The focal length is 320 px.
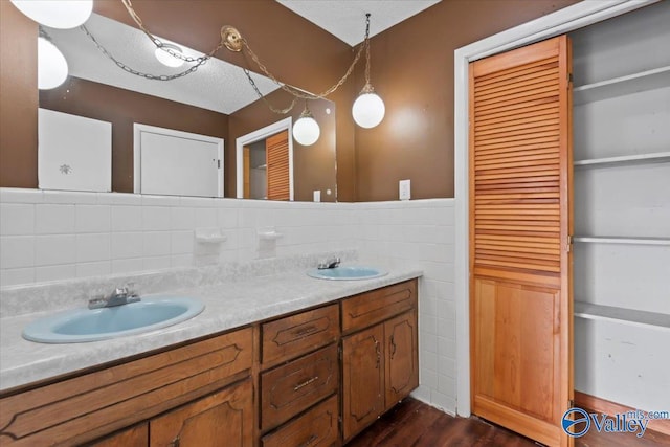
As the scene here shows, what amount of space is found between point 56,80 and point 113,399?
1.20 metres

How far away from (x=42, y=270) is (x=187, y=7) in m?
1.36

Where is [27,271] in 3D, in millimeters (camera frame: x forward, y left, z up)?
(1133, 1098, -172)

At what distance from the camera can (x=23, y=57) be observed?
1.17 meters

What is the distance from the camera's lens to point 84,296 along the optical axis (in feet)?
4.01

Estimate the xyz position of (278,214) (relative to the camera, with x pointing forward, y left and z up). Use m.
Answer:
(1.92, 0.34, 0.06)

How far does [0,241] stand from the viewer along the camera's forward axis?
3.58 feet

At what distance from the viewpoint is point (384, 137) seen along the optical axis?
7.49 ft

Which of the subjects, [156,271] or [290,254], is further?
[290,254]

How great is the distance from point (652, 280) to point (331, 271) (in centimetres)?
178

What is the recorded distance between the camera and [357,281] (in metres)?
1.64

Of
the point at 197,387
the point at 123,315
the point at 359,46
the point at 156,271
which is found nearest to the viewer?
the point at 197,387

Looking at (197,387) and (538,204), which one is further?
(538,204)

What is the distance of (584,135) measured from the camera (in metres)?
1.92

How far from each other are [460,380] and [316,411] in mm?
963

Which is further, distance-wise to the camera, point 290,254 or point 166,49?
point 290,254

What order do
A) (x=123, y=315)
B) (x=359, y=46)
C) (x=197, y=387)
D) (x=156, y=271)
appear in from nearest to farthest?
(x=197, y=387)
(x=123, y=315)
(x=156, y=271)
(x=359, y=46)

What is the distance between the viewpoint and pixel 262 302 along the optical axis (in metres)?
1.25

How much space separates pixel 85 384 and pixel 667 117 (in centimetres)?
272

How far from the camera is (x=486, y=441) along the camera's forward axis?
65.8 inches

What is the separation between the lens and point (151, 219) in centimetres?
141

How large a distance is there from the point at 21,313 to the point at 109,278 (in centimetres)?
27

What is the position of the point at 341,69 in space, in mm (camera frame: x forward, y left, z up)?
(2395, -51, 1162)
